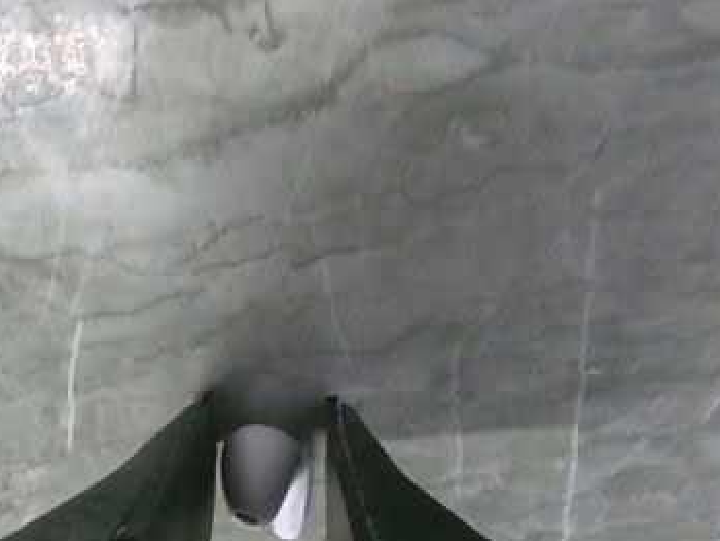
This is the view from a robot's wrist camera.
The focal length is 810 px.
<question>please estimate depth for the spot at pixel (437,367)
Use meters. Format: JSON</question>
<answer>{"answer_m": 0.145}</answer>
<question>Less than 0.058 m from the camera: is that where the spot at pixel (202,132) is? Format: JSON</question>
<answer>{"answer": false}</answer>
<question>If you stretched a string from the spot at pixel (278,200) straight to the spot at pixel (391,192), how long would it be (meters)? Format: JSON</question>
<answer>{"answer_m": 0.017}</answer>
<question>For this image, determine the depth of the spot at pixel (391,192). Use meters. Format: JSON</question>
<answer>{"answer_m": 0.125}</answer>
<question>Is the spot at pixel (194,301) nearer to the point the photo was taken from than the spot at pixel (383,467)? Format: JSON</question>
<answer>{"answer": false}</answer>
